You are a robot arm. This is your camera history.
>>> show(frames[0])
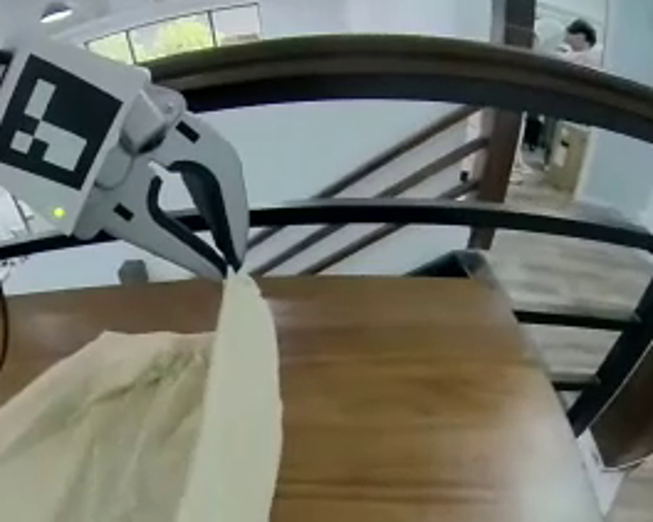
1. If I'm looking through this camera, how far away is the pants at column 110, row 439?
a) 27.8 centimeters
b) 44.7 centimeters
a
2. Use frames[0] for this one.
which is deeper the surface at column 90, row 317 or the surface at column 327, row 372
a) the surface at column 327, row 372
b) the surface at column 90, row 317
b
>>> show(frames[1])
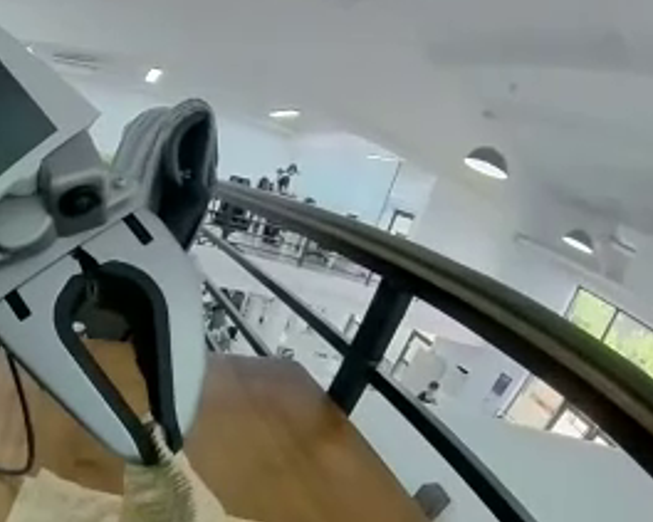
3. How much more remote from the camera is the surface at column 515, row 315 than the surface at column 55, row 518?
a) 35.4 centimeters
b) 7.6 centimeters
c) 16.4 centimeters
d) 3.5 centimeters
a
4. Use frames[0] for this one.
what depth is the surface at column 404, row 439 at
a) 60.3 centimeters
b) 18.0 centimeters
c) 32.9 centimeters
c
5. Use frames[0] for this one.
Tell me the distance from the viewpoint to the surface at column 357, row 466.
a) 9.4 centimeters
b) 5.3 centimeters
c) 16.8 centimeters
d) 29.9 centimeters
d
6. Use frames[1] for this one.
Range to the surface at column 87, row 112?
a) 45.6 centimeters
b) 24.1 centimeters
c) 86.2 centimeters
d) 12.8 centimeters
d
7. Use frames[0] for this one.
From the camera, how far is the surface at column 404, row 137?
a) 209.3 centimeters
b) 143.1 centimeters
a
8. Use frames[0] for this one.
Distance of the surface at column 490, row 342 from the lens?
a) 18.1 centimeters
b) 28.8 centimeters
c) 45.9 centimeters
c
